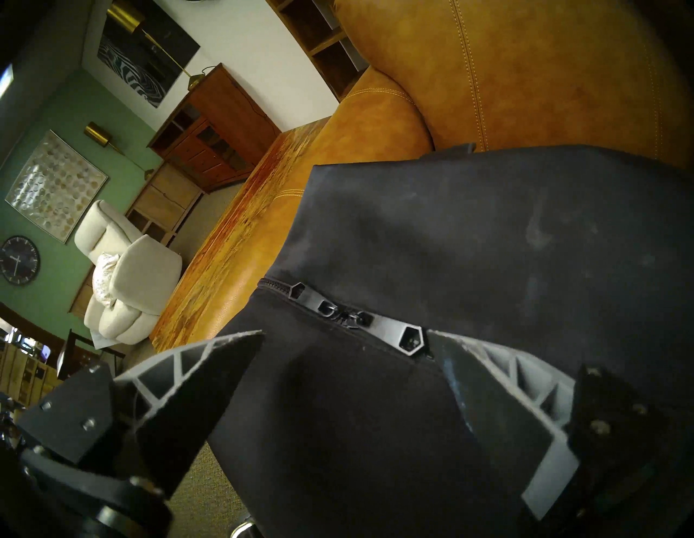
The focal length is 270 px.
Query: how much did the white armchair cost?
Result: Can't tell the armchair's price from a photo.
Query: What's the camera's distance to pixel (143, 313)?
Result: The camera is 187.5 centimeters from pixel (143, 313).
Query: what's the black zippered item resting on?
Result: It's resting on a tan leather sofa.
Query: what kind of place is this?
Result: Indoor room with living room furniture
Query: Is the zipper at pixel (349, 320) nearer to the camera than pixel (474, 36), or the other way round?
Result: the zipper at pixel (349, 320)
